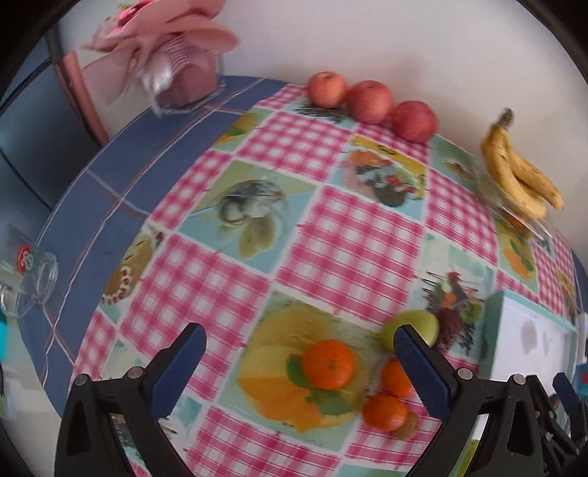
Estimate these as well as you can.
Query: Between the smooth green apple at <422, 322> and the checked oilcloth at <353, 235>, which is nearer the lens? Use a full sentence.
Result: Between the checked oilcloth at <353, 235> and the smooth green apple at <422, 322>, the one closer to the camera is the smooth green apple.
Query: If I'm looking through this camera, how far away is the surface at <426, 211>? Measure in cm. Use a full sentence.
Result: The distance from the camera to the surface at <426, 211> is 23.3 cm.
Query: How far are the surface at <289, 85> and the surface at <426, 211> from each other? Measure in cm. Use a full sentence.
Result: From the surface at <289, 85> to the surface at <426, 211> it is 36.3 cm.
